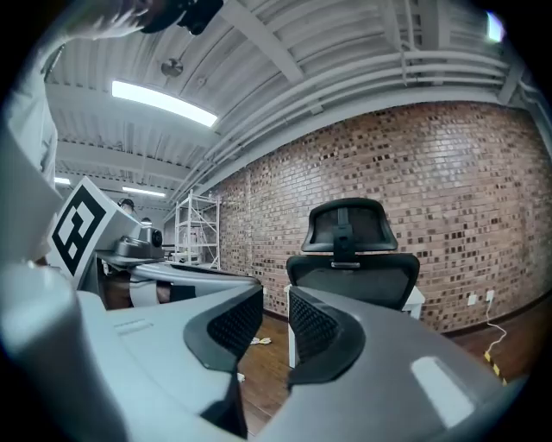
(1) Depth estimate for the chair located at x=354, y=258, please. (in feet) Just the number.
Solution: 1.2
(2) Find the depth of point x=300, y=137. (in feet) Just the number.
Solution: 5.0
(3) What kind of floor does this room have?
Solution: The floor is brown and looks like wood.
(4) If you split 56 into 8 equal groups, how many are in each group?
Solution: Each group has 7.
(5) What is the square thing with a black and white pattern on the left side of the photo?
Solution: A printed visual marker
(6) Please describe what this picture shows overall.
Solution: This is a wide, fisheye view of an indoor workspace, with a gripper's two jaws in the foreground. An office chair stands in front of a brick wall, and there is white shelving farther back. Pipes and bright strip lights run along the pale ceiling.
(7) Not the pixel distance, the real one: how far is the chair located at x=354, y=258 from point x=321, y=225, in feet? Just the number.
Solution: 0.6
